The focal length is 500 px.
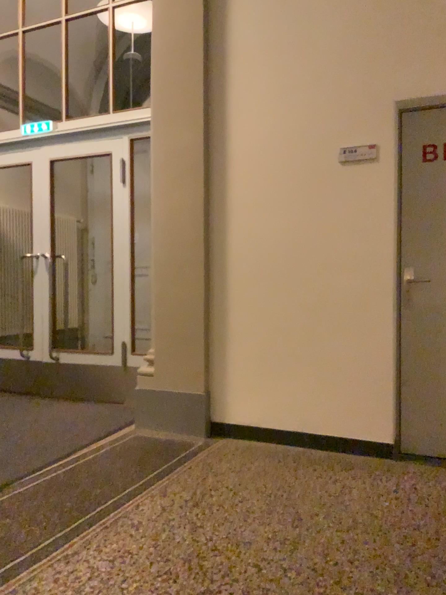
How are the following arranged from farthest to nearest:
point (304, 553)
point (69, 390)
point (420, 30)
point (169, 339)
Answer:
point (69, 390)
point (169, 339)
point (420, 30)
point (304, 553)

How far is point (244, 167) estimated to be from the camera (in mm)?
3180

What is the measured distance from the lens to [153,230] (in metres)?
3.38

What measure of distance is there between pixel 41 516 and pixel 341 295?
6.32ft

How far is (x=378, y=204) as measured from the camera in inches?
113

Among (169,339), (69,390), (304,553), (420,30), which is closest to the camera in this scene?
(304,553)

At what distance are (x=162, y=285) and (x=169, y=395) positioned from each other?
2.39 feet

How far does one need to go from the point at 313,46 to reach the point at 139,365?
2.64 metres

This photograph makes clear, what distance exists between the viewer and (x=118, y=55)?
4117mm

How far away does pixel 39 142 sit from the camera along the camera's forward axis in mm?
4359

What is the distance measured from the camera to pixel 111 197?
4094mm

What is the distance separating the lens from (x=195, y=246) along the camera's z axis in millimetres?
3236

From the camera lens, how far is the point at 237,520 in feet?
6.77

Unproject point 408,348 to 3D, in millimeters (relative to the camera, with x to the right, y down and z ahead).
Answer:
(1091, 337, 2918)

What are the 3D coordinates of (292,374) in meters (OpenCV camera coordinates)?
(0.43, 0.51, 3.07)

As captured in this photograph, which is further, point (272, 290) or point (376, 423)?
point (272, 290)

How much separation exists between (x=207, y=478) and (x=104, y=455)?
26.5 inches

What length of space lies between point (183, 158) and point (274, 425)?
1.81 m

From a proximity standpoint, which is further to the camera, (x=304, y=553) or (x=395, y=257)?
(x=395, y=257)

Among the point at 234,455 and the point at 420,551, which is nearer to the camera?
the point at 420,551

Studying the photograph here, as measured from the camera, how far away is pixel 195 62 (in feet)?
10.6

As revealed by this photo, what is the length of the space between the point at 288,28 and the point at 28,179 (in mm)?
2663

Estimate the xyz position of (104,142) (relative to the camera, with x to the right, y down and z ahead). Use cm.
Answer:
(-98, -124, 416)
